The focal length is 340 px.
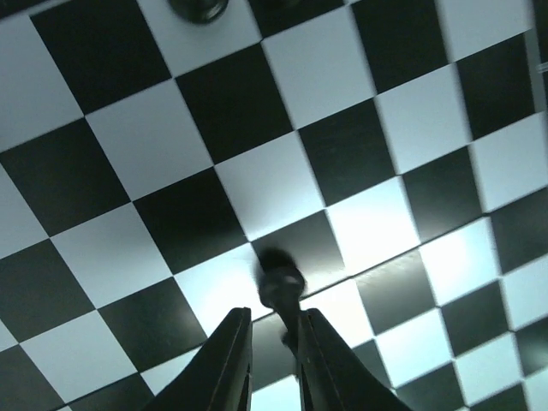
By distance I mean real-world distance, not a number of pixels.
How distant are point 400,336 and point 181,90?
0.136 m

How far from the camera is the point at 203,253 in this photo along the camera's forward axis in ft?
0.413

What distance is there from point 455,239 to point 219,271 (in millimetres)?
99

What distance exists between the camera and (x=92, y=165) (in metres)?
0.112

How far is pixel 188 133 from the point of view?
11.4 centimetres

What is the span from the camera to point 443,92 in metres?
0.124

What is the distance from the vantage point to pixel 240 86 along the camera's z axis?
0.113m

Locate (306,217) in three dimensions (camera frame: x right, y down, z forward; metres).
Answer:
(0.014, 0.004, 0.128)

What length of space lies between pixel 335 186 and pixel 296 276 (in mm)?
37

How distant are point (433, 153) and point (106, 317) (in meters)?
0.141

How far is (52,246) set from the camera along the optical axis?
11.7 centimetres

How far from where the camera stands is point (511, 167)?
13.6 centimetres

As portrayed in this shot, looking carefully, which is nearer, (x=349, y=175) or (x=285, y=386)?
(x=349, y=175)

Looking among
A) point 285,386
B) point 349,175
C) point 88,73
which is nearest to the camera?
point 88,73

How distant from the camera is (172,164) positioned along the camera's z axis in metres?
0.116

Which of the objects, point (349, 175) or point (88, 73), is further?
point (349, 175)

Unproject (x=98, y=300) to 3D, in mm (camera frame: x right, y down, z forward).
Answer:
(-65, 35, 125)

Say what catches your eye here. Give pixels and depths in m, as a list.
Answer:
- board [128, 145]: 0.112 m
